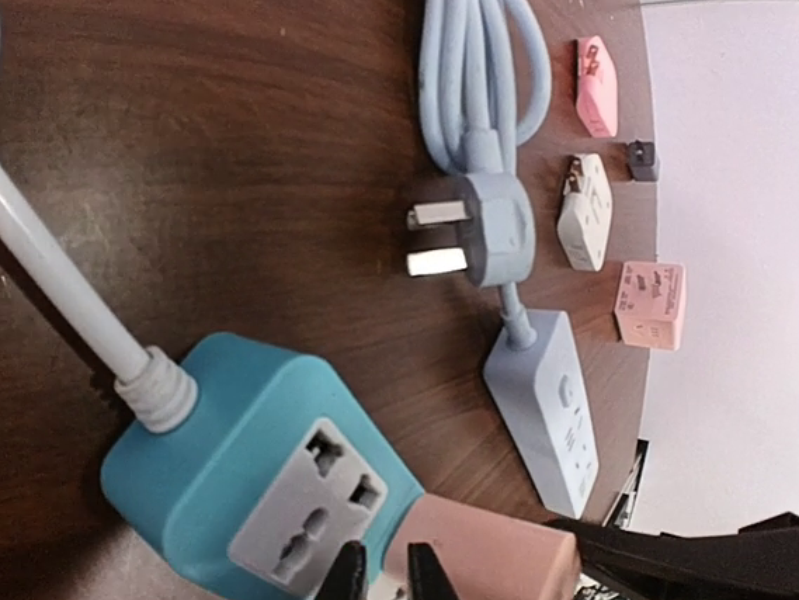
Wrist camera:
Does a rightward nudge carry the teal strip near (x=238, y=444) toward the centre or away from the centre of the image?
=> toward the centre
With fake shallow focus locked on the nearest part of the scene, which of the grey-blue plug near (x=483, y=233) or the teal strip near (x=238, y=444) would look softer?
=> the grey-blue plug
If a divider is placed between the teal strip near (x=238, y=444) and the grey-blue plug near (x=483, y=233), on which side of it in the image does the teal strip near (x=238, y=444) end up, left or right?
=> left
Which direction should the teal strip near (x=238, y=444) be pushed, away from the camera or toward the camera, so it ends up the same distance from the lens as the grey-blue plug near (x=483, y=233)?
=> away from the camera
